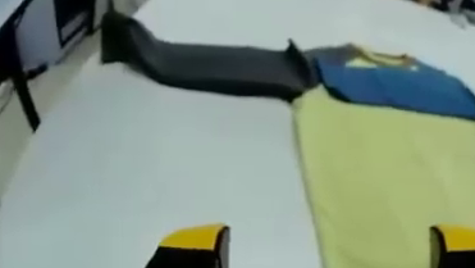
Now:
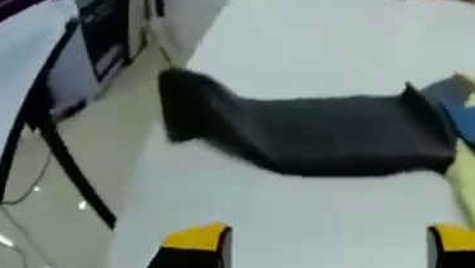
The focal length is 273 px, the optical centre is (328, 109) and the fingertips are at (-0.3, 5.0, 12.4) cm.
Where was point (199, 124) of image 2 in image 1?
[121, 53]
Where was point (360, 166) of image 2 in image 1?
[227, 87]
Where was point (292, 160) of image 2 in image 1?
[176, 78]
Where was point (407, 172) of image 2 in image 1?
[261, 97]
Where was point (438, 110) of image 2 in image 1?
[309, 62]
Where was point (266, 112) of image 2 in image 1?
[171, 49]
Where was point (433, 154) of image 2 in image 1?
[285, 87]
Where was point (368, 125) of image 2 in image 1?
[244, 64]
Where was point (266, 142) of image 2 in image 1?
[163, 67]
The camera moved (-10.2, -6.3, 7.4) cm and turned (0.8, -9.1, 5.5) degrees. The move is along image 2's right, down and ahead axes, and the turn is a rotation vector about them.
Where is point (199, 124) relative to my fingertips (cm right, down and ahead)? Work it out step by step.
In image 1: (121, 53)
Lens distortion: too large to triangulate
Depth by eye ≈ 25.2 cm
Right of the camera ≈ -13.0 cm
Down from the camera ≈ 1.6 cm
From the fingertips = (right, down, depth) − fingertips = (-13.0, 1.6, 25.2) − (-0.3, 5.0, 12.4) = (-12.7, -3.4, 12.8) cm
Would closing now pinch that exact spot? no
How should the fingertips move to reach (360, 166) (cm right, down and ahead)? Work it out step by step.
In image 1: (227, 87)
Lens distortion: too large to triangulate
Depth by eye ≈ 23.6 cm
Right of the camera = (x − centre x) × depth / focal length = (360 − 328) × 23.6 / 273 = 2.8 cm
Down from the camera = (y − centre y) × depth / focal length = (166 − 109) × 23.6 / 273 = 4.9 cm
From the fingertips = (right, down, depth) − fingertips = (2.8, 4.9, 23.6) − (-0.3, 5.0, 12.4) = (3.1, -0.1, 11.2) cm
Would closing now pinch that exact spot? no
